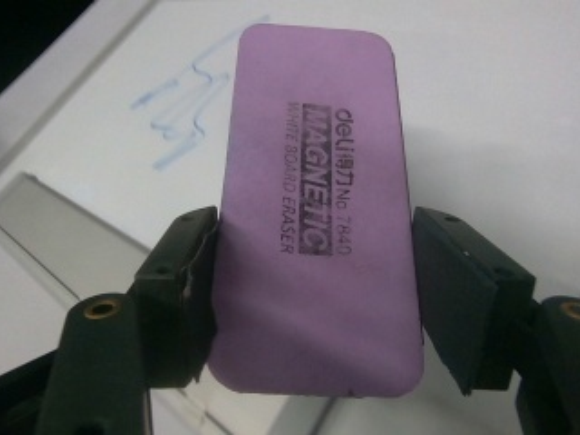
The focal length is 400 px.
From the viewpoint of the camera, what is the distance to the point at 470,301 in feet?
0.241

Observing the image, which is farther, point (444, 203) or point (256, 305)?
point (444, 203)

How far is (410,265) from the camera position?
0.093 m

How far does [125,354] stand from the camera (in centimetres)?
5.5

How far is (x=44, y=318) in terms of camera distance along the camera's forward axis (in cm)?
23.8

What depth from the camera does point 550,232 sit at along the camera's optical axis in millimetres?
158

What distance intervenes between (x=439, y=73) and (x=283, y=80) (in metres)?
0.141

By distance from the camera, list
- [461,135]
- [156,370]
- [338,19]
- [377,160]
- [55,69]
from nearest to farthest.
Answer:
1. [156,370]
2. [377,160]
3. [461,135]
4. [338,19]
5. [55,69]

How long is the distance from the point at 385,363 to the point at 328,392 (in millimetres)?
14

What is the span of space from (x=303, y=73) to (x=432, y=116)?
0.375 feet

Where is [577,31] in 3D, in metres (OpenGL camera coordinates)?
(0.144, 0.093, -0.201)

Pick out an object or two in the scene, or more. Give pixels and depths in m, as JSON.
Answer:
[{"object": "purple eraser", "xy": [318, 207], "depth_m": 0.096}]

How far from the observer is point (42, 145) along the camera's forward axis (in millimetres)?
349

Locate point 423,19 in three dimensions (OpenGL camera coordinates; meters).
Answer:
(0.083, 0.124, -0.247)

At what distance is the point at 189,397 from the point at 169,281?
0.430ft

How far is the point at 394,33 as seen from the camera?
9.86 inches

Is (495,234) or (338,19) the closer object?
(495,234)

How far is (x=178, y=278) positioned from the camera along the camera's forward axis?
0.226ft
